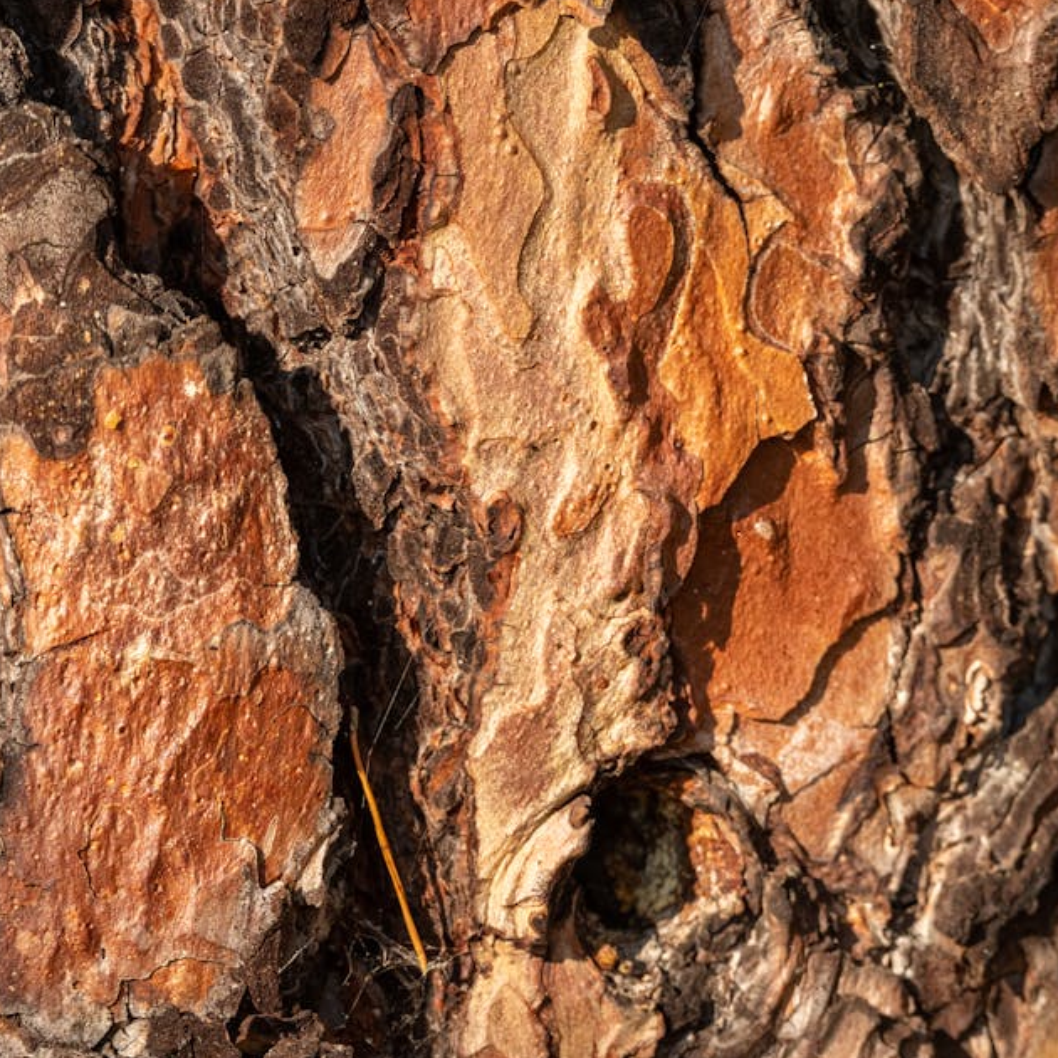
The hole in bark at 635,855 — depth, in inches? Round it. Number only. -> 17
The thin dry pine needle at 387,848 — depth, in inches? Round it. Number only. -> 17
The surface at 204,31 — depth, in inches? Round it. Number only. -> 16
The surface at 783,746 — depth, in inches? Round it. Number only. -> 17
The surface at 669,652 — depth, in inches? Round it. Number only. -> 16
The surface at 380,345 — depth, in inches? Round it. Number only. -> 16
